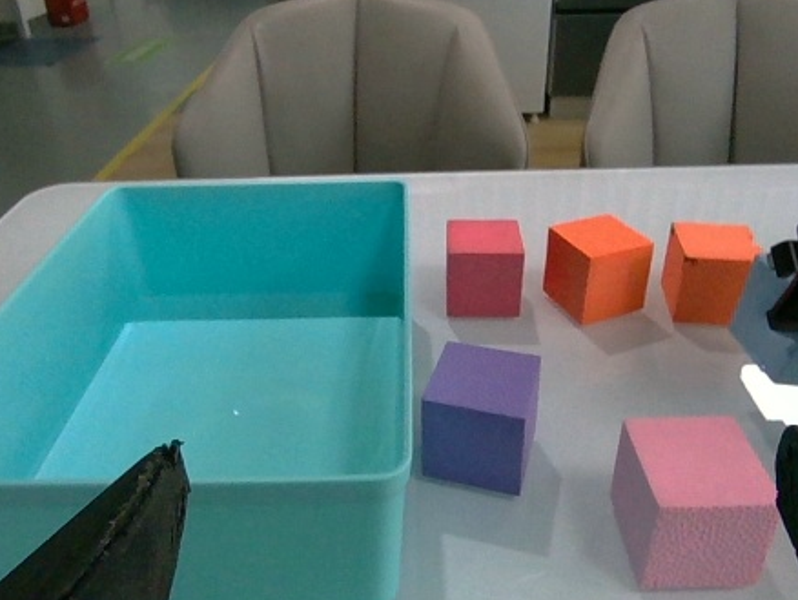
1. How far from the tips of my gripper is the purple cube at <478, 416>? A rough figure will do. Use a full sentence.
The purple cube at <478, 416> sits 29cm from the gripper's fingertips.
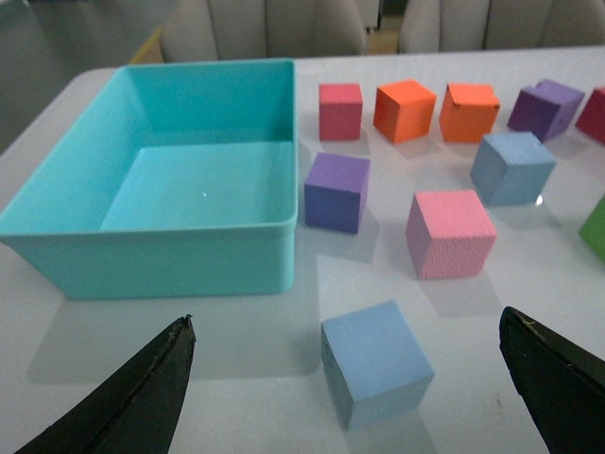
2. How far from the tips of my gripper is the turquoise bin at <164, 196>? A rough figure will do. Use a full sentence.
The turquoise bin sits 41cm from the gripper's fingertips.
